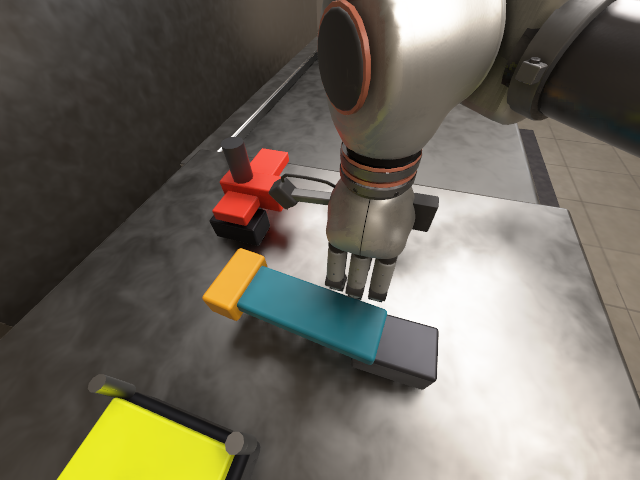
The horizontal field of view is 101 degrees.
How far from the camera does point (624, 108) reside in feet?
0.350

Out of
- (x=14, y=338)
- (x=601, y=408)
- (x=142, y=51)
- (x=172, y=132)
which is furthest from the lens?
(x=172, y=132)

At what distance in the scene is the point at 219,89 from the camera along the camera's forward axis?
5.562 feet

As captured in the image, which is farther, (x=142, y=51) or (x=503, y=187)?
(x=142, y=51)

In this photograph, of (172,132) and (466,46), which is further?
(172,132)

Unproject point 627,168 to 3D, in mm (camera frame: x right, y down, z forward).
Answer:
(2287, -532, 1958)

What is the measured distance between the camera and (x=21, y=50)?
0.822 m

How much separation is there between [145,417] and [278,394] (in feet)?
0.468

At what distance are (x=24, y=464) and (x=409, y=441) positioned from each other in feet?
1.437

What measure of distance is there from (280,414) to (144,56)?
155.0 centimetres

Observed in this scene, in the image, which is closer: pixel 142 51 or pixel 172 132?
pixel 142 51

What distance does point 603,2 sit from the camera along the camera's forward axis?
0.352ft

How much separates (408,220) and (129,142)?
1.440 meters

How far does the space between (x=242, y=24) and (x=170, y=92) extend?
840 mm

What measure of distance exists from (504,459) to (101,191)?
1499mm

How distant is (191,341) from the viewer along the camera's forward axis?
38.0 centimetres

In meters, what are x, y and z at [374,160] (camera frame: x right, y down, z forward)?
(0.036, -0.053, 0.175)

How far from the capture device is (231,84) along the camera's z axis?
5.890 ft

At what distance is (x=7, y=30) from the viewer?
786mm

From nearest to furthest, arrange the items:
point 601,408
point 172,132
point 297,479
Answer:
1. point 297,479
2. point 601,408
3. point 172,132

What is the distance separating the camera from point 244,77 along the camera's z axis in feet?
6.280

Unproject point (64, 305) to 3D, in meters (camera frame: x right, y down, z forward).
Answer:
(-0.411, 0.105, 0.423)

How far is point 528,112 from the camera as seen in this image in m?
0.140
